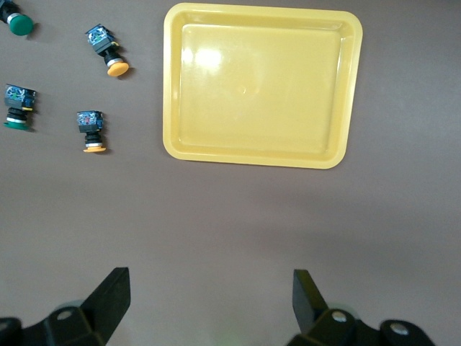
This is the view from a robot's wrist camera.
In the pointing direction, the distance still to close between the jaws and the yellow tray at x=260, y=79 is 36.6 cm.
Relative to where the jaws point in the wrist view, the yellow tray is 19.0 cm up.
The horizontal offset in the image from the tool tip to the yellow tray is 6.5 cm right.
